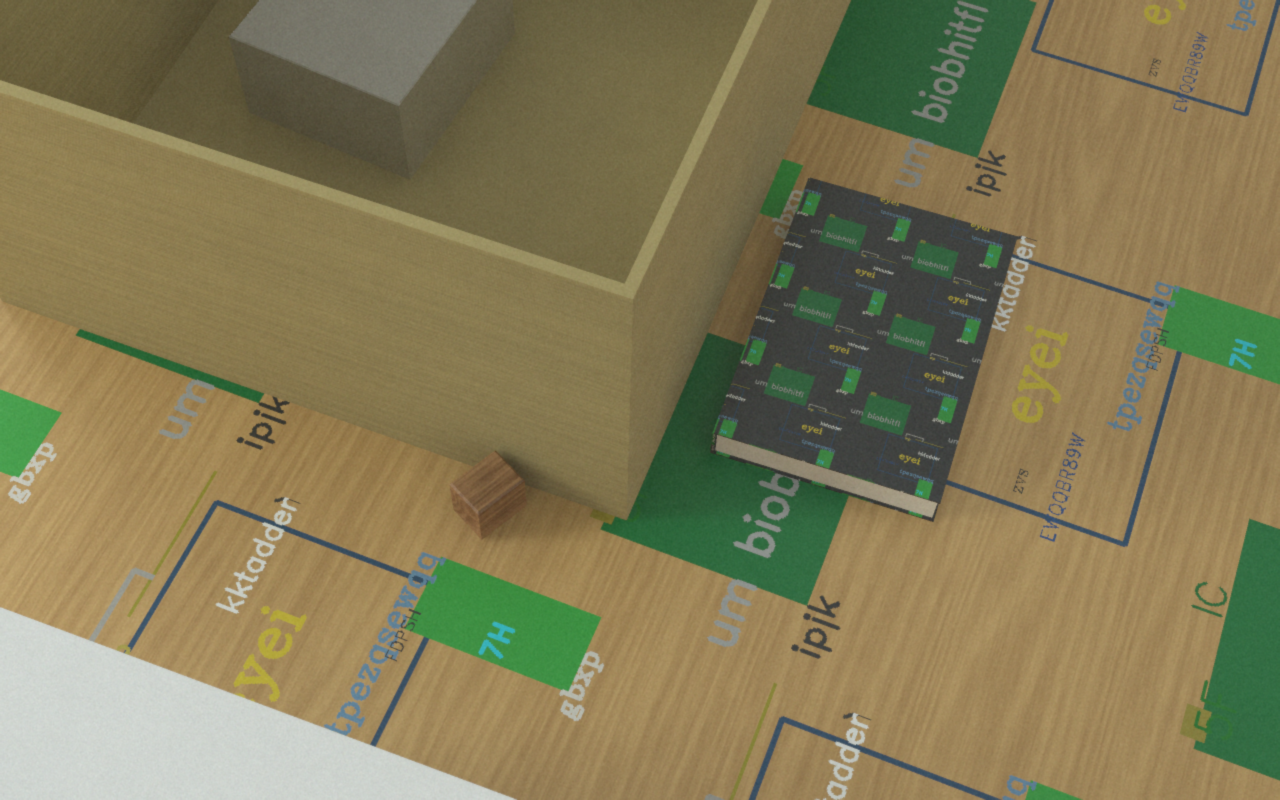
### I need to know if the block at <488, 494> is closer than 2000 mm to the camera.
Yes.

### The spot at <264, 759> further away than the spot at <657, 89>?
No.

### Of the two, the spot at <301, 352> and the spot at <553, 139>, which one is farther back?
The spot at <553, 139>.

### Report the depth value at the book at <866, 349>.
992 mm.

### Depth check: is the spot at <818, 13> in front of the spot at <656, 762> from the camera's point of view?
No.

### Estimate how far from the lens the spot at <524, 74> is.
1120 mm.

### Say how far the book at <866, 349> is from the block at <488, 494>.
236 mm.

